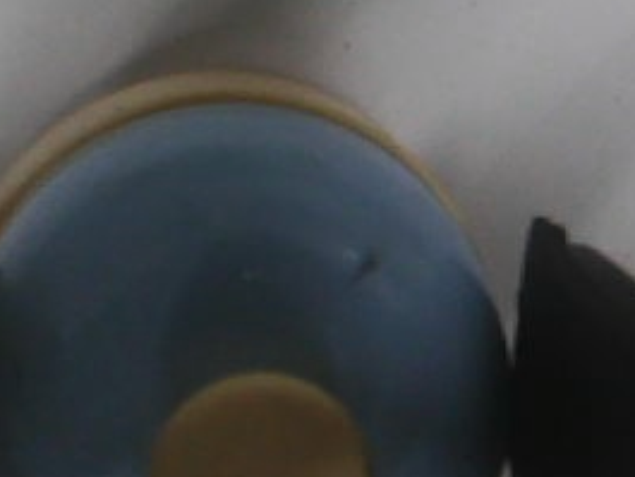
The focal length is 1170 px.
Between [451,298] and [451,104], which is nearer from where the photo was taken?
[451,298]

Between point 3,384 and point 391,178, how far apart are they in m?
0.042

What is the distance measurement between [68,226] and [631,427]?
52 millimetres

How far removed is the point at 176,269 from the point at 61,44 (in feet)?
0.195

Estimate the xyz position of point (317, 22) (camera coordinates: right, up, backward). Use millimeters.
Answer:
(0, 29, -160)

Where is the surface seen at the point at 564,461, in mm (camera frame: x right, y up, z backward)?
(22, -19, -111)

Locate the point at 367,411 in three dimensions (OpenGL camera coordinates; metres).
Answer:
(0.004, -0.015, -0.109)

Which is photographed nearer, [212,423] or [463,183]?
[212,423]

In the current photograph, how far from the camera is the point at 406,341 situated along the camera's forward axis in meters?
0.110

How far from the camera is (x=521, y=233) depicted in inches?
6.72

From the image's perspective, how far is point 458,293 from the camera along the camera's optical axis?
11.6 cm

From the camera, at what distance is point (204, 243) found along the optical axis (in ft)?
0.352

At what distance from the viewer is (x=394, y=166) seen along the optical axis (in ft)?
0.394

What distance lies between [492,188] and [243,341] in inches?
2.85

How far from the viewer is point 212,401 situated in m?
0.104

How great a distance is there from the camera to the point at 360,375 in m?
0.108

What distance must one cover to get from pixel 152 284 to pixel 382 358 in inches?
0.85

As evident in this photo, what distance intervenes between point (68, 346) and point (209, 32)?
6.4 cm

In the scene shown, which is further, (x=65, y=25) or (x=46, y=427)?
(x=65, y=25)

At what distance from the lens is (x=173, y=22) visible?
156mm

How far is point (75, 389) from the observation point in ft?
0.349
